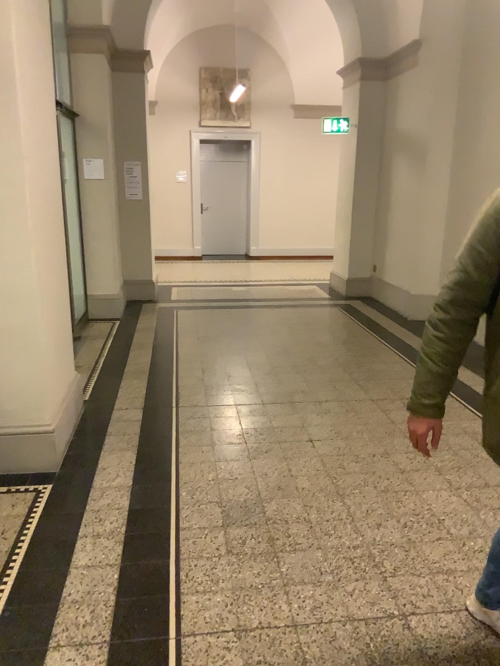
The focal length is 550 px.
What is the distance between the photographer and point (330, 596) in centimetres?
208

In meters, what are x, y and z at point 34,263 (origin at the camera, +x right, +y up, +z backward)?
(-1.09, 0.32, -2.80)

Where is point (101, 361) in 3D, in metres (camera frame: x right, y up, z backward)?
(-1.24, -0.30, -4.64)

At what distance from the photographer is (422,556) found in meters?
2.31

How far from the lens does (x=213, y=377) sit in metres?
4.42

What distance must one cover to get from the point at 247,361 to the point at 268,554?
2.58 metres

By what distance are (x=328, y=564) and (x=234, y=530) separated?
448 millimetres

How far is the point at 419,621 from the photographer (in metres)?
1.97

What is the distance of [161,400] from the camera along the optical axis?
12.8 ft

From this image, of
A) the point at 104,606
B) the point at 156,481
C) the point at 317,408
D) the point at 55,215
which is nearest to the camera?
the point at 104,606

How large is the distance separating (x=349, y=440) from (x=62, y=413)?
1.70 metres

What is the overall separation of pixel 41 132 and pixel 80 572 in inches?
84.2

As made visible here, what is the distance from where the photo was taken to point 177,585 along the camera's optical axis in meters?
2.13

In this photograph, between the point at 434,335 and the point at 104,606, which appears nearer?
the point at 434,335

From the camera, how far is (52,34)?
3029 millimetres

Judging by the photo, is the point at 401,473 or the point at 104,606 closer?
the point at 104,606

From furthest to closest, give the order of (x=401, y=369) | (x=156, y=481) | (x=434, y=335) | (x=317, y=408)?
(x=401, y=369), (x=317, y=408), (x=156, y=481), (x=434, y=335)

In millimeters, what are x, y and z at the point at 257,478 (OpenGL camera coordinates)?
(47, -807, -2912)

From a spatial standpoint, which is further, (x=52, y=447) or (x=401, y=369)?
(x=401, y=369)

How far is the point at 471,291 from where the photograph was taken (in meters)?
1.48

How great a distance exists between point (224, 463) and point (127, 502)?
1.97ft

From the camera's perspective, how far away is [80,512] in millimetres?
2584

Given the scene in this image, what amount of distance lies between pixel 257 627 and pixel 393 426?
191 cm
